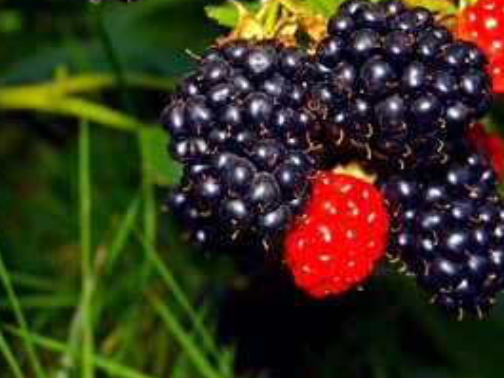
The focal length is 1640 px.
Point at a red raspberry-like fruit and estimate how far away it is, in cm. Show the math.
Position in the image: (337, 236)
Opposite edges: (310, 293), (362, 181)
Apparent size = √((362 - 310)² + (293 - 181)²) = 123 px
Real size ≈ 1.4 cm
Distance = focal length × real size / apparent size = 1640 × 1.4 / 123 = 18.7 cm
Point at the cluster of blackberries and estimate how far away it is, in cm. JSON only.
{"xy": [360, 107], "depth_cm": 17.8}
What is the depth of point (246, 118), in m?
0.173
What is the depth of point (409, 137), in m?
0.179
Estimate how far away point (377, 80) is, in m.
0.175
